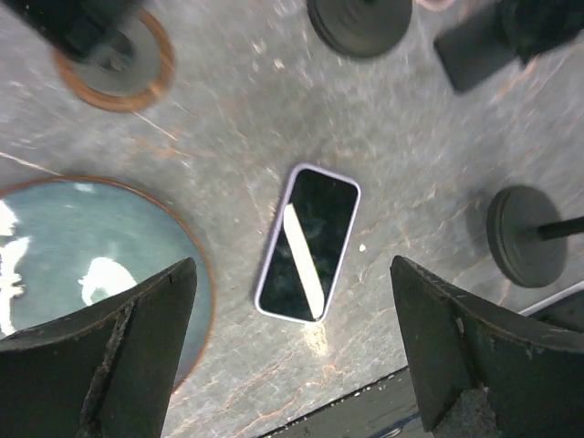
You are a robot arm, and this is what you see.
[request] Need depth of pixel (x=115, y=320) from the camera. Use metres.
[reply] 0.084 metres
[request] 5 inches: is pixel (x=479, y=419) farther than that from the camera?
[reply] No
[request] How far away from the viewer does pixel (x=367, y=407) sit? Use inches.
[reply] 15.5 inches
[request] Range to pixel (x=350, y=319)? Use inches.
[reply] 15.1 inches
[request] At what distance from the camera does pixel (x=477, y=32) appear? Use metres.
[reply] 0.400 metres
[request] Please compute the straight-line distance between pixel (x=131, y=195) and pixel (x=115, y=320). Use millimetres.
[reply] 230 millimetres
